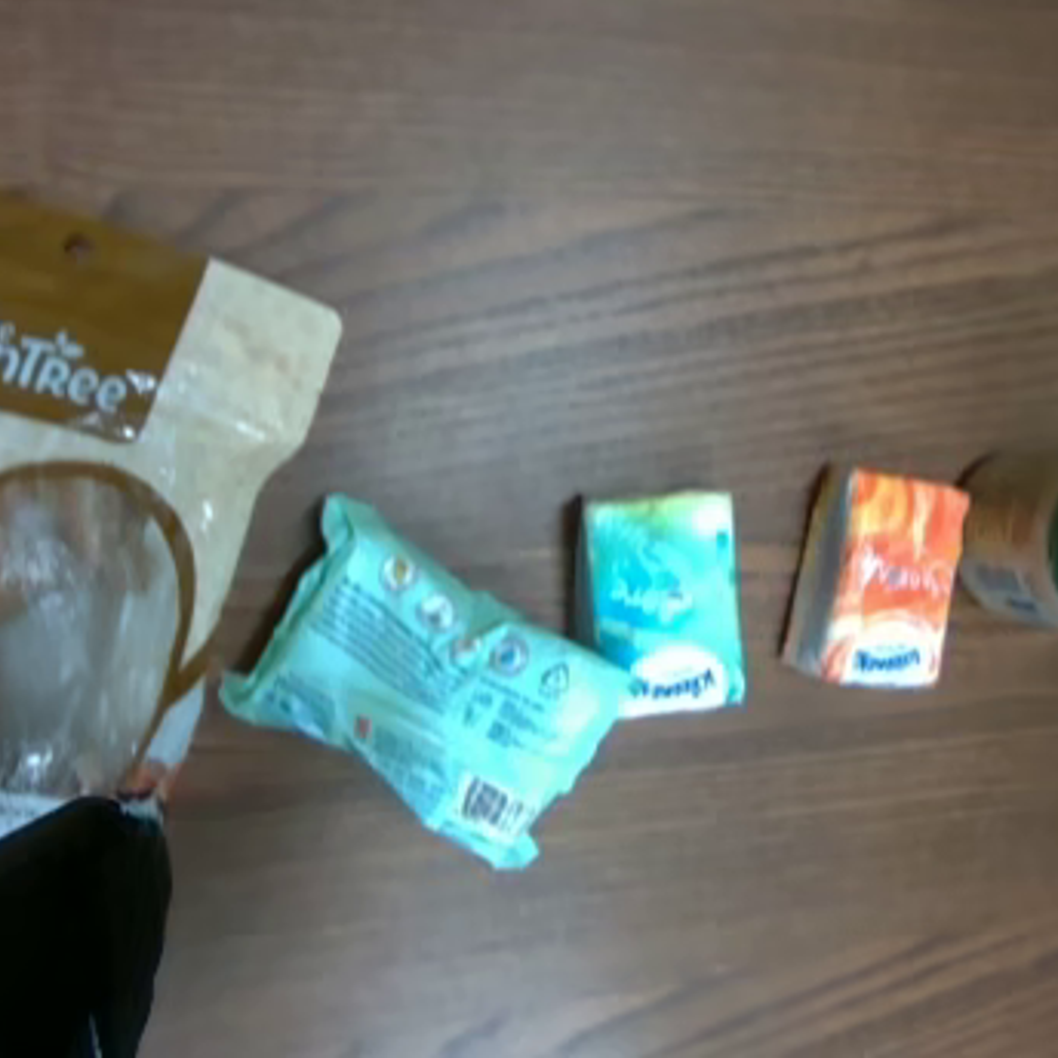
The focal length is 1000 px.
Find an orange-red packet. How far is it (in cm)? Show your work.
Pixel: (881, 548)
Edge pixels: (857, 684), (895, 478)
Apparent span = sqrt((895 - 857)^2 + (684 - 478)^2) = 209 px
Real span: about 7.4 cm
Depth = focal length * real span / apparent span = 1000 * 7.4 / 209 = 35.4 cm
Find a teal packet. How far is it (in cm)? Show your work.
Pixel: (410, 672)
Edge pixels: (291, 604), (580, 773)
Apparent span = sqrt((580 - 291)^2 + (773 - 604)^2) = 335 px
Real span: about 10.9 cm
Depth = focal length * real span / apparent span = 1000 * 10.9 / 335 = 32.5 cm
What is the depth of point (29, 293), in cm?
28.4
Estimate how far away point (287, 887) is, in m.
0.330
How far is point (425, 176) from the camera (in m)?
0.334
